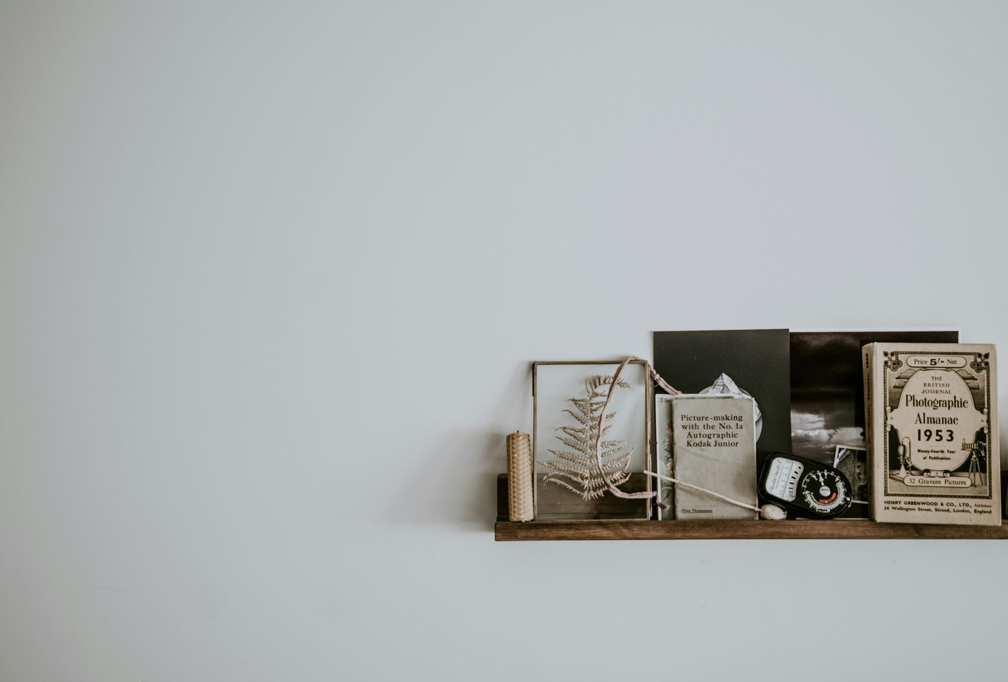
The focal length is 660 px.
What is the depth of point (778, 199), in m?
0.72
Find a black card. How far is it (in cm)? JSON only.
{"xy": [743, 368], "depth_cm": 69.6}
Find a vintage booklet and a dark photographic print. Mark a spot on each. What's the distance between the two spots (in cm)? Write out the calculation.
Vintage booklet: at (932, 432), depth ≈ 65.3 cm
Dark photographic print: at (837, 392), depth ≈ 69.4 cm
Gap in the image plane ≈ 8.2 cm
Depth gap = 69.4 - 65.3 = 4.1 cm
Distance = sqrt(gap in the image plane^2 + depth gap^2) = sqrt(8.2^2 + 4.1^2) = 9.2 cm
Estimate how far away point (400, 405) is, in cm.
72.5
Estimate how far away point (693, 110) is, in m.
0.72
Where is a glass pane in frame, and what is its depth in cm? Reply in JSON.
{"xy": [577, 439], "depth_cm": 69.0}
